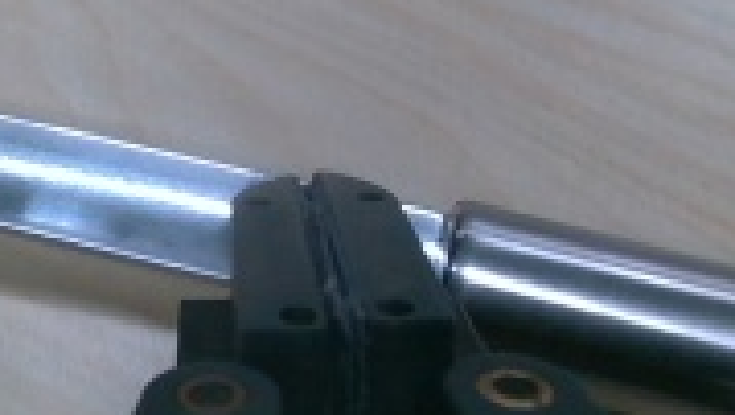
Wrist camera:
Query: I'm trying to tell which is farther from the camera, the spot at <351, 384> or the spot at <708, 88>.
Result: spot at <708, 88>
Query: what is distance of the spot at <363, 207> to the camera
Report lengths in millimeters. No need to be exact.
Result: 93
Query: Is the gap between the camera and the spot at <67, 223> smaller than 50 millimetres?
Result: no
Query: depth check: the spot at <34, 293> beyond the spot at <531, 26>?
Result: no
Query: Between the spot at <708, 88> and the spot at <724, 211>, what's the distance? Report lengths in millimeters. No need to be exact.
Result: 21
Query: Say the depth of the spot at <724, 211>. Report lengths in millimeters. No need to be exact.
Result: 140
